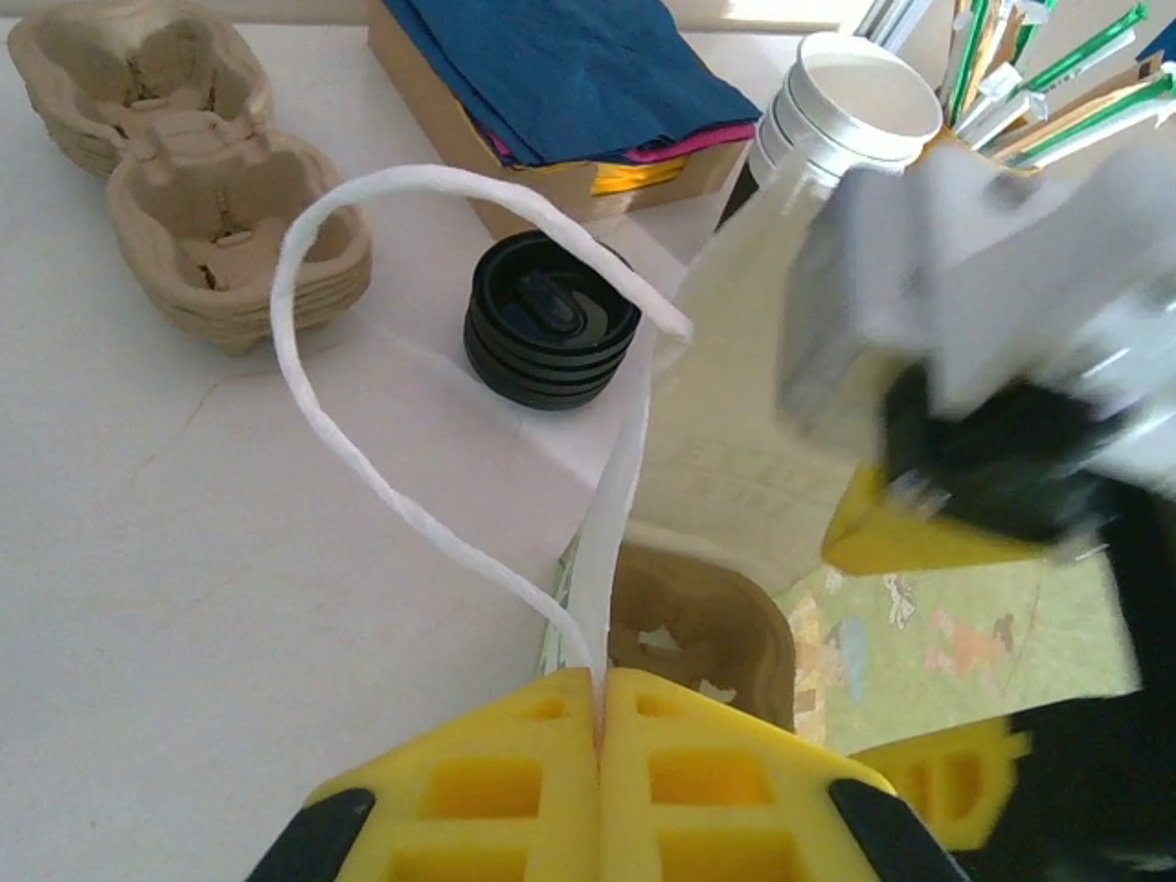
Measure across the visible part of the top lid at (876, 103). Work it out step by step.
Physical size ≈ 8.4 cm
Opposite edges: (796, 64), (936, 133)
Size in pixels = √((936 - 796)² + (133 - 64)²) = 156 px
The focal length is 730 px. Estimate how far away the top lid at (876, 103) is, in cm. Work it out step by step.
Depth = focal length × physical size / size in pixels = 730 × 8.4 / 156 = 39.3 cm
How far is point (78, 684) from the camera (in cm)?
28.5
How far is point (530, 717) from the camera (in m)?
0.08
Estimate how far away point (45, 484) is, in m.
0.32
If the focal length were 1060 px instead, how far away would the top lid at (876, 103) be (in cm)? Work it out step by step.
Depth = focal length × physical size / size in pixels = 1060 × 8.4 / 156 = 57.1 cm
